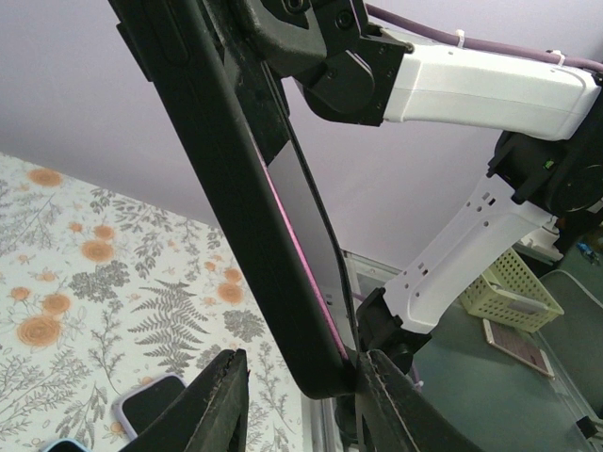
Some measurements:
Depth-wise, of the spot at (523, 359) and the case seen at (233, 169), the nearer is the case seen at (233, 169).
A string stretched from the case seen at (233, 169) to the spot at (516, 161) would measure 38.2 cm.
The spot at (527, 51) sits 32.4 cm from the camera.
